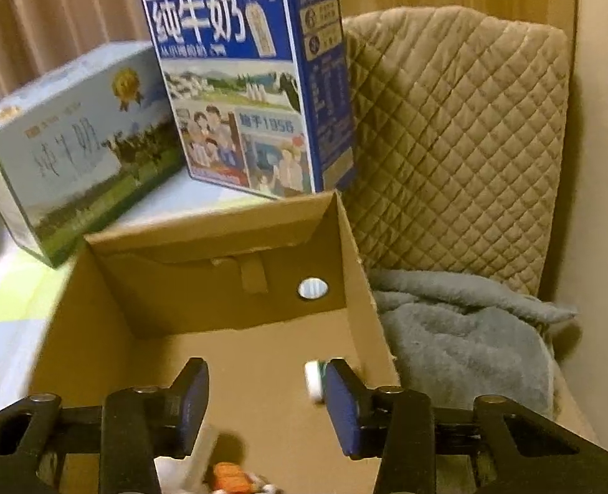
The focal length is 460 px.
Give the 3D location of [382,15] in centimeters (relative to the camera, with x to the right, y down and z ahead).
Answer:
(10.6, -30.0, 55.2)

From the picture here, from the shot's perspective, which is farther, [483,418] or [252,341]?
[252,341]

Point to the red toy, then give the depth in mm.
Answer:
[233, 478], 280 mm

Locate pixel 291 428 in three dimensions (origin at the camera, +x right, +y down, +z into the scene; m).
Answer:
(-0.008, 0.141, 0.345)

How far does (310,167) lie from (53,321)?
33.0 centimetres

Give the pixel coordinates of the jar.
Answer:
[314, 379]

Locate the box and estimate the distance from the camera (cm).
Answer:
(205, 276), 38.5 cm

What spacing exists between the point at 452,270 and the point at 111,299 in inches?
21.89

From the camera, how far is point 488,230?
0.72 meters

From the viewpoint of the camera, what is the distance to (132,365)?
0.40 metres

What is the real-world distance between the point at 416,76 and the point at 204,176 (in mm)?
323

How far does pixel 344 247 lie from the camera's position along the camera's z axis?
370mm

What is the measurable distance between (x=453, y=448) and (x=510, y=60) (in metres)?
0.63

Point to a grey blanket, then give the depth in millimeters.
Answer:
[461, 344], 645 millimeters

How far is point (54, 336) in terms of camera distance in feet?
0.92

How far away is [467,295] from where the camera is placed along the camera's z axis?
0.72 metres

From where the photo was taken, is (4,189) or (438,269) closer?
(4,189)

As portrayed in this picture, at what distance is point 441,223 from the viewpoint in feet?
2.32

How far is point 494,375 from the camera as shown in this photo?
23.82 inches

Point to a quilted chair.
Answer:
(461,126)

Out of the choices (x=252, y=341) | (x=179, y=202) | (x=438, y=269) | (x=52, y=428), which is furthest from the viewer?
(x=438, y=269)

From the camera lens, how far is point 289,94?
0.48 metres
